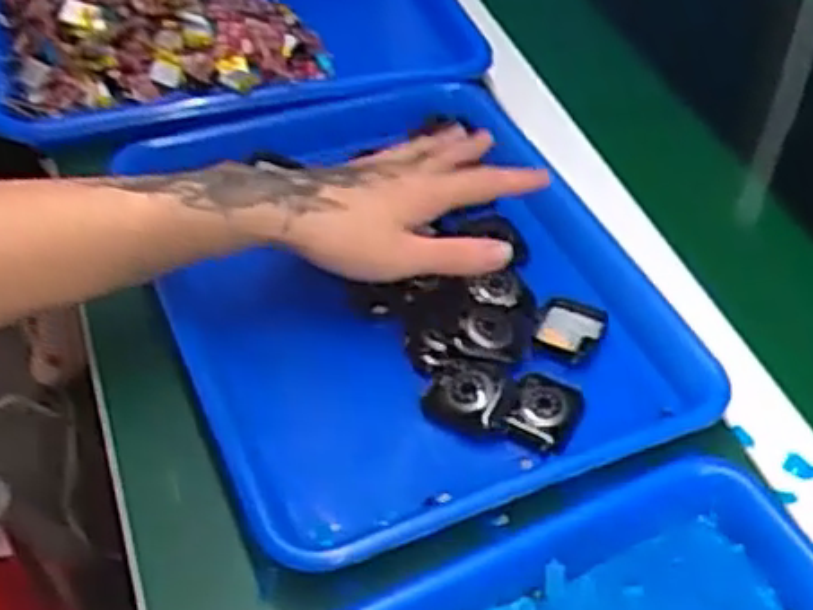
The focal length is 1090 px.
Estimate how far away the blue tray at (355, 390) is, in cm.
61.4
